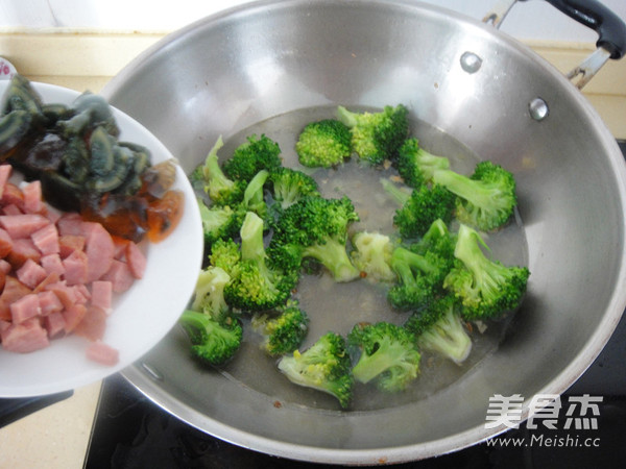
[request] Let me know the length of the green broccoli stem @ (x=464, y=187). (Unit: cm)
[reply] 3.9 cm
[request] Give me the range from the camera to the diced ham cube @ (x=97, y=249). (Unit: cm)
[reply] 41.7 cm
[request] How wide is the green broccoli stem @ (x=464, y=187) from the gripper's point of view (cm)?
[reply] 1.3 cm
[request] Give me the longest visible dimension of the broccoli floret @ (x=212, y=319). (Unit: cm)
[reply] 5.5 cm
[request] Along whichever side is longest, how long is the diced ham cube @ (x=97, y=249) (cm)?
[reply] 2.7 cm
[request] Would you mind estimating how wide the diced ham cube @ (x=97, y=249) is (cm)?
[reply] 1.4 cm
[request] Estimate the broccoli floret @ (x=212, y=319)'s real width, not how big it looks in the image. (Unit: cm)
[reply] 3.2 cm
